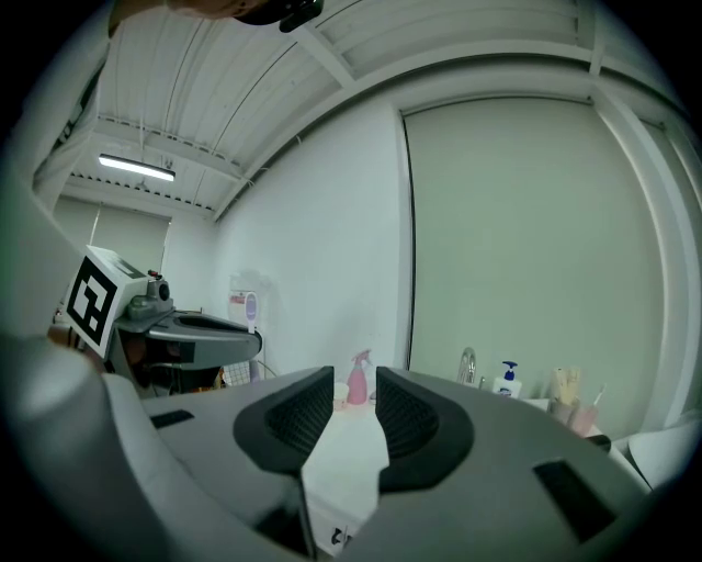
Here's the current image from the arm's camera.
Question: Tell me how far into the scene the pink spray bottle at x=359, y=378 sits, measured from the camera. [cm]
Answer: 59.4

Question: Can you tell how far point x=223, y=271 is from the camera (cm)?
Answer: 237.4

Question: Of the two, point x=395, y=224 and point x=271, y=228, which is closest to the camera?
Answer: point x=395, y=224

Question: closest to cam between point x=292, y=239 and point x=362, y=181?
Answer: point x=362, y=181

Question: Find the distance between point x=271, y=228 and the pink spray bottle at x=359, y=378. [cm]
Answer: 146.1

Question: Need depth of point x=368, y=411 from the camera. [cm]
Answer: 52.2

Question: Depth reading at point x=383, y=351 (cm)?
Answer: 69.1

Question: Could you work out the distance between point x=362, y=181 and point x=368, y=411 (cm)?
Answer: 112.5

